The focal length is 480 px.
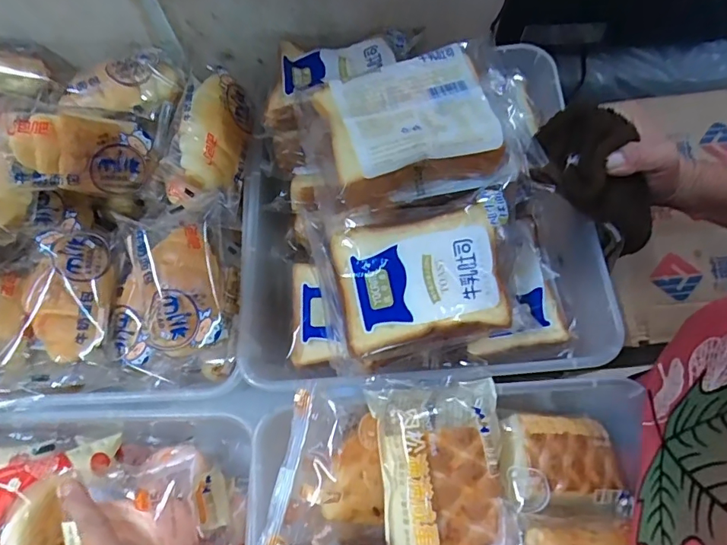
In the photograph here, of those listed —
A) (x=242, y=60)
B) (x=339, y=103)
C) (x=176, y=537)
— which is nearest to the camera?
(x=339, y=103)

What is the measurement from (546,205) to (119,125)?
0.314 meters

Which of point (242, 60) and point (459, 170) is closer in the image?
point (459, 170)

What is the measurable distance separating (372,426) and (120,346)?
0.189 metres

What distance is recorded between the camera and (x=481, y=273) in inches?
12.02

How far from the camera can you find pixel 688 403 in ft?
0.884

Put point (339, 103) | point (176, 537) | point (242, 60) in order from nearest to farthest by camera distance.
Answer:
point (339, 103) → point (176, 537) → point (242, 60)

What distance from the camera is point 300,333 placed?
1.274ft

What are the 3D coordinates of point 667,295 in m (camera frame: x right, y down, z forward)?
(0.269, 0.021, 0.426)

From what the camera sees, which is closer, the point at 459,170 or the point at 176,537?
the point at 459,170

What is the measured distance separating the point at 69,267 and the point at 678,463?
0.396 m

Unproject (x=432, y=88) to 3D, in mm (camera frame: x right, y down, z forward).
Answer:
(42, -113, 296)

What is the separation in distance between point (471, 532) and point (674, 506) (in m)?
0.110

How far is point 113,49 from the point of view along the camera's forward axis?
0.381m

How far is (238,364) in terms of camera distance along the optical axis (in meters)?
0.347

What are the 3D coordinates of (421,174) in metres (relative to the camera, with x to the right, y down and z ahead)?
(0.037, -0.061, 0.303)

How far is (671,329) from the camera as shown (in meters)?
0.425

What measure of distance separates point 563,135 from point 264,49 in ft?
0.789

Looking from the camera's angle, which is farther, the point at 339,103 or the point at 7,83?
the point at 7,83

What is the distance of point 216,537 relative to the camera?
37.3cm

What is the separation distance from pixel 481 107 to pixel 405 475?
224 millimetres

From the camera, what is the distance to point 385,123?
0.294m

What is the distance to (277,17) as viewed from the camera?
1.165 feet
